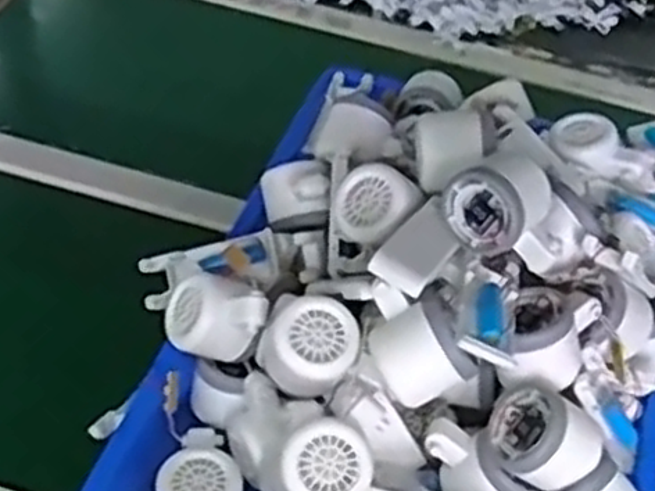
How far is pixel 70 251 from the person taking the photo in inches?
42.49

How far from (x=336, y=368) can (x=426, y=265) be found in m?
0.09

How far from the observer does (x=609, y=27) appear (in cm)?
115.0

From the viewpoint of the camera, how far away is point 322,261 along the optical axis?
0.72m

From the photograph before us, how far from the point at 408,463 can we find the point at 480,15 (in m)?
0.63

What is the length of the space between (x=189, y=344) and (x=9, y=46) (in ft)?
2.29

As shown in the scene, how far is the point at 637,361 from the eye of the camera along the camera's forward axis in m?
0.66

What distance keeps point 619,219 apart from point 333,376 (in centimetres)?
27.0

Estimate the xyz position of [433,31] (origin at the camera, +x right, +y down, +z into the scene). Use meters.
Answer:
(0.124, -0.243, 1.090)

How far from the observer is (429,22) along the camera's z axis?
109.1 centimetres

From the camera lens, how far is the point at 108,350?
1.14m

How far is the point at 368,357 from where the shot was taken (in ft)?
1.98

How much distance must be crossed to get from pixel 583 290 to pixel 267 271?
231 mm

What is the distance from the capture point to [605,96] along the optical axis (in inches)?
40.94

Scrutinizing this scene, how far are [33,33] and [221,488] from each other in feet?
2.51

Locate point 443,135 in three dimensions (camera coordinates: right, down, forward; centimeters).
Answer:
(8.2, -7.6, 65.5)

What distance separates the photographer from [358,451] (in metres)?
0.56

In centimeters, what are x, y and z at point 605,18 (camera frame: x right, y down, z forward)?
(34.2, -27.5, 115.1)
